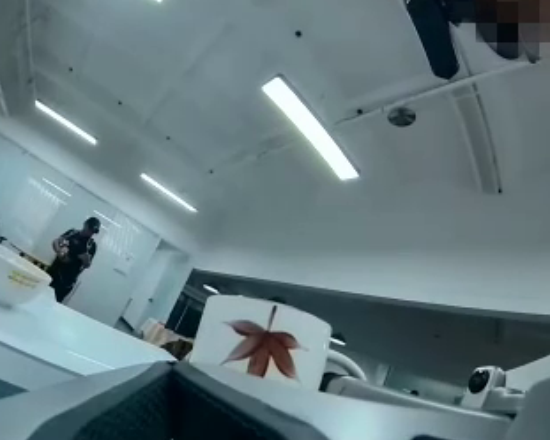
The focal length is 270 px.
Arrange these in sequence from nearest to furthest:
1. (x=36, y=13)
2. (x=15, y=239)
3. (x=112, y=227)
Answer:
(x=36, y=13) < (x=15, y=239) < (x=112, y=227)

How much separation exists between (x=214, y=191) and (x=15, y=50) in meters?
4.353

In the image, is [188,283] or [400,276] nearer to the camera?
[400,276]

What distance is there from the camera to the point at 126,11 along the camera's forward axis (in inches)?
86.97

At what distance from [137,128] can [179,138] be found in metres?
0.830

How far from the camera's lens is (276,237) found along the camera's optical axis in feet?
13.714

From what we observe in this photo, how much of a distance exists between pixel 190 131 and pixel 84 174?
7.441ft

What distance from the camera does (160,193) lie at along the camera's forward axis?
5139 mm

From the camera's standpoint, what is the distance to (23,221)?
315.6cm

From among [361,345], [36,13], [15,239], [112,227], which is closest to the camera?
[36,13]

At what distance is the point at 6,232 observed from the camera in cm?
290.8

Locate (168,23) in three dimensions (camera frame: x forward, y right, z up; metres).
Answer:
(2.343, -0.943, 2.117)

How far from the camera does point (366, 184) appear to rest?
3.675 metres

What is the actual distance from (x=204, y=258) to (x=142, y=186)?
76.86 inches

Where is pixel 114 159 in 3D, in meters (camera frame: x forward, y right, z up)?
(4.525, -3.060, 1.259)

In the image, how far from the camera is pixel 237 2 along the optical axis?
2.068 m

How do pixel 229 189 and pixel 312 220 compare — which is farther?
pixel 229 189

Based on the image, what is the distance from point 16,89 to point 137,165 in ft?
9.217

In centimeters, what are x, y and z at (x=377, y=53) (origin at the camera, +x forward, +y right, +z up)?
(221.7, 95.4, 138.5)

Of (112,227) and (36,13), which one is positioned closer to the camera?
(36,13)

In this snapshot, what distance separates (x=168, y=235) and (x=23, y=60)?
166.14 inches

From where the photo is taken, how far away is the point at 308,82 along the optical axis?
268.2 cm

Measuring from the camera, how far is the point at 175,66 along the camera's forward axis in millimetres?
2842
